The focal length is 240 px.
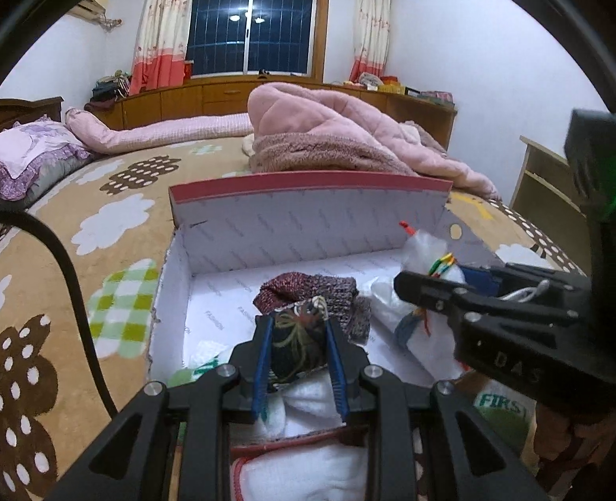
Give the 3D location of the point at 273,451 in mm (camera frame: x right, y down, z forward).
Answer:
(-14, 88, 79)

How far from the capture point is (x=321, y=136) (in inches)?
13.34

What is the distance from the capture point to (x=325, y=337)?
109 millimetres

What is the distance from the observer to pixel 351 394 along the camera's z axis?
66 millimetres

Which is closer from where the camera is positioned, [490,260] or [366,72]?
[490,260]

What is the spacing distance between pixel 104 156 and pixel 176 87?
4.380ft

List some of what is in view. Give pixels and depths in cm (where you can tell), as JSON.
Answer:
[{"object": "red-edged white cardboard box", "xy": [306, 226], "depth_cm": 21.8}, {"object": "pink quilt", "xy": [334, 131], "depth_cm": 34.4}, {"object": "dark patterned pouch", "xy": [298, 337], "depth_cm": 10.7}, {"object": "wooden shelf", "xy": [543, 178]}, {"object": "green-white sock", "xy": [500, 407]}]

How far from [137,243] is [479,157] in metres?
1.975

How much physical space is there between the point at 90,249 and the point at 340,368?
0.354m

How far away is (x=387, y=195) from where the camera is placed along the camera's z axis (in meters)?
0.219

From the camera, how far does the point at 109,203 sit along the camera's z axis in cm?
34.5

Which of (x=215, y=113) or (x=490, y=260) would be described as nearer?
(x=490, y=260)

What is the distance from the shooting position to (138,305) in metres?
0.171

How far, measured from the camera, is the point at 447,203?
1.385 feet

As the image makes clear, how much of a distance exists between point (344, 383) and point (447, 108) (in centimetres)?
210.6

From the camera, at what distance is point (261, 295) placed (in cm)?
15.5

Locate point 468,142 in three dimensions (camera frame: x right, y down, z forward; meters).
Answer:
(1.244, -0.842, 1.432)

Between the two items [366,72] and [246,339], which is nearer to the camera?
[246,339]
